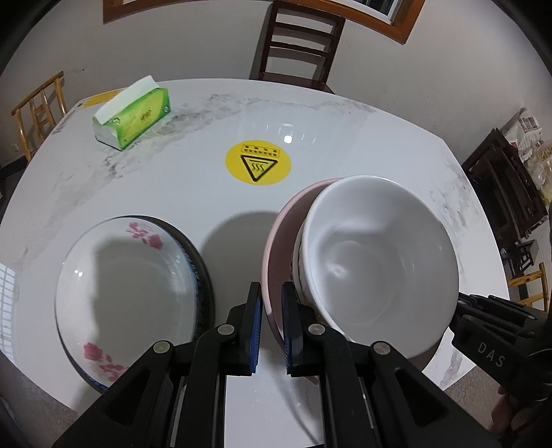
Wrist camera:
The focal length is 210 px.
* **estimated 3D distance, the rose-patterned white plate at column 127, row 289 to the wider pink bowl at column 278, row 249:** 175 millimetres
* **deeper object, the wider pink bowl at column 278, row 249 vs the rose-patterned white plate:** the rose-patterned white plate
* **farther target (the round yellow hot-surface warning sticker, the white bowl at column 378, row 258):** the round yellow hot-surface warning sticker
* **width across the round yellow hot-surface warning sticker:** 98 millimetres
